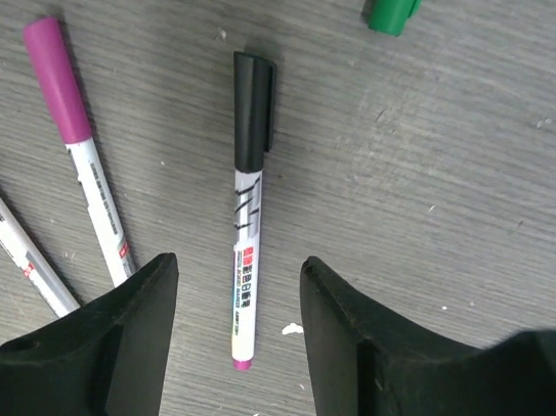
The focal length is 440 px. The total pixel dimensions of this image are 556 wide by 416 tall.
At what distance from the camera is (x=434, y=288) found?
197mm

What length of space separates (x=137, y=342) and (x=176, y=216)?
0.307ft

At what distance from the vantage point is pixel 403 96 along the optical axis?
15.9 centimetres

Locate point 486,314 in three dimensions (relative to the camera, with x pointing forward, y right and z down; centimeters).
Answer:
(20.3, 9.2, 4.7)

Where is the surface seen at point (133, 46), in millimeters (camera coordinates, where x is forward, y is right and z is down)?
(149, -50, -56)

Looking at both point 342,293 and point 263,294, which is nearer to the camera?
point 342,293

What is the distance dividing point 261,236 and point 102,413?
121 mm

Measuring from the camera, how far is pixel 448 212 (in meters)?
0.180

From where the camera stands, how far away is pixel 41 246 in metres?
0.185

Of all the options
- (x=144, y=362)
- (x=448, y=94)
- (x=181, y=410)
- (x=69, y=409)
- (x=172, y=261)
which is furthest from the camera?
(x=181, y=410)

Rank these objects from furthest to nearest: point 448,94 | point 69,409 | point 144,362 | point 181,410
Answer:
point 181,410
point 448,94
point 144,362
point 69,409

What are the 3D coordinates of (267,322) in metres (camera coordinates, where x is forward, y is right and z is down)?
(0.205, -0.005, 0.053)

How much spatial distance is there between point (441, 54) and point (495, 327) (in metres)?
0.126

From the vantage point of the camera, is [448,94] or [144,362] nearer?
[144,362]

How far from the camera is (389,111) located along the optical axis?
0.162m

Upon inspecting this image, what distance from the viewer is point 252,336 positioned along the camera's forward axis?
19.8cm

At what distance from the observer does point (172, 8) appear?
0.474 ft

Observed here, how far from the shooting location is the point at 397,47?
152mm

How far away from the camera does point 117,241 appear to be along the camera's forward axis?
0.174 m

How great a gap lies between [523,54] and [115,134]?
0.477ft

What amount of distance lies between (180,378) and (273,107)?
0.146 m

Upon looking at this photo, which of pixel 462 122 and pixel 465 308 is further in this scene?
pixel 465 308

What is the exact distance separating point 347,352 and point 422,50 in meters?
0.113
